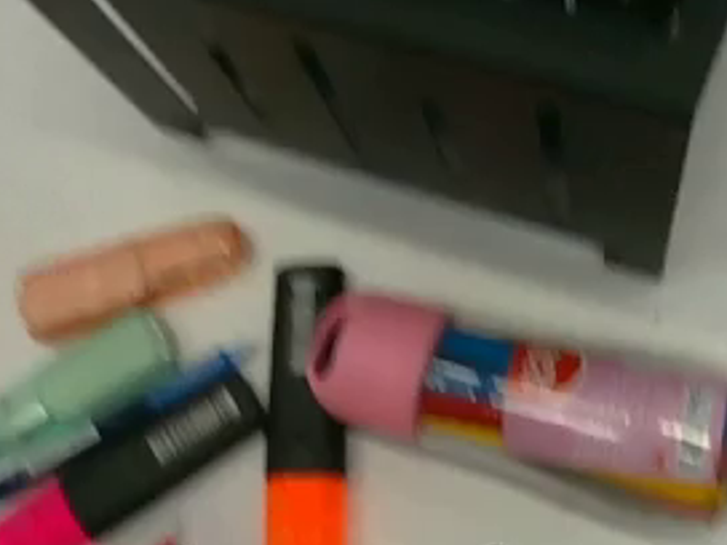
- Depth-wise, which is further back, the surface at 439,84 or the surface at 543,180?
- The surface at 543,180
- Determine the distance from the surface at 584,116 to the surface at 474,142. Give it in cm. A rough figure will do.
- About 5 centimeters
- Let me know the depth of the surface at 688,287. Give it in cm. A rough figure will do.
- About 34 centimeters
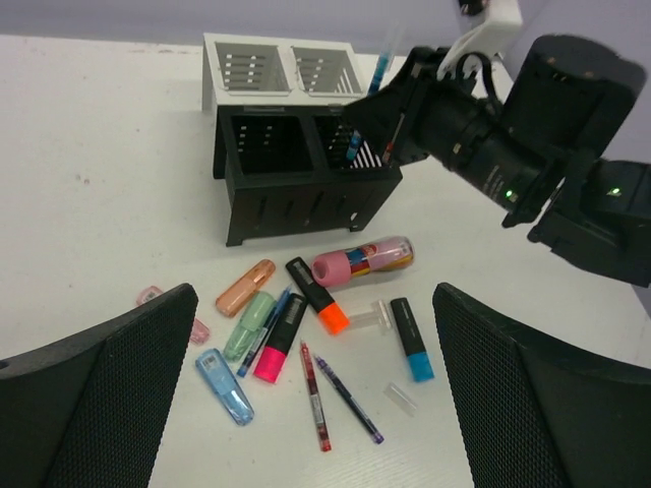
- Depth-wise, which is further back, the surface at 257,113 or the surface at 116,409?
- The surface at 257,113
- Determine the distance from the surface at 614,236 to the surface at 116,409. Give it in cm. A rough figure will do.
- About 29 centimeters
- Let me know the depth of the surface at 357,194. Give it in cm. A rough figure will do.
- About 45 centimeters
